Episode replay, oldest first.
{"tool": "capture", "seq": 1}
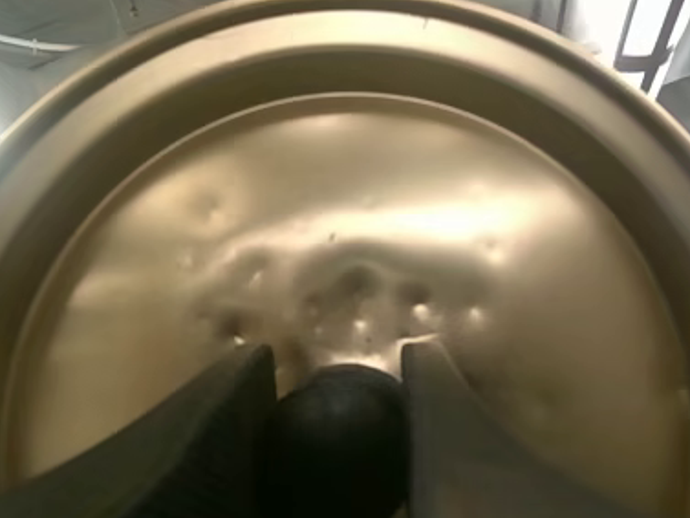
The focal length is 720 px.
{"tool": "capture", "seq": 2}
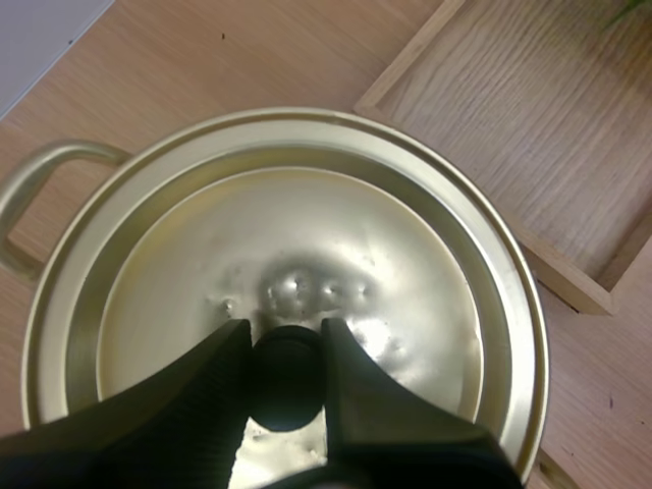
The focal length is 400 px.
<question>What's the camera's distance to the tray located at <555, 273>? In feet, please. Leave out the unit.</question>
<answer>0.6</answer>
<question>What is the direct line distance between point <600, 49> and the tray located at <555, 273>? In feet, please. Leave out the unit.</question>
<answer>0.4</answer>
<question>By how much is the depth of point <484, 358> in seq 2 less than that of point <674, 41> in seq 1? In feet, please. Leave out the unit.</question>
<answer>6.6</answer>
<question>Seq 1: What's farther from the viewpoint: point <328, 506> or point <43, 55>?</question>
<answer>point <43, 55></answer>
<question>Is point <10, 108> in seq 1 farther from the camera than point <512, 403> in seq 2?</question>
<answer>Yes</answer>
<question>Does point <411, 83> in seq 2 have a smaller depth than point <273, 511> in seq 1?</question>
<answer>No</answer>
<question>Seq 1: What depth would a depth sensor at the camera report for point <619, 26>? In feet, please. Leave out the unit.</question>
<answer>7.5</answer>
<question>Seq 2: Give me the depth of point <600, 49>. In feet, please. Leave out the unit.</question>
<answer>0.7</answer>
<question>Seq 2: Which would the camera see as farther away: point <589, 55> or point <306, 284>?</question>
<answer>point <589, 55></answer>
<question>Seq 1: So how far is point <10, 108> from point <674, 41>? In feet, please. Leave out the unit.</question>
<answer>6.6</answer>
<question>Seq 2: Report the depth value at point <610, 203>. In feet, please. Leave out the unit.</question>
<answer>0.7</answer>
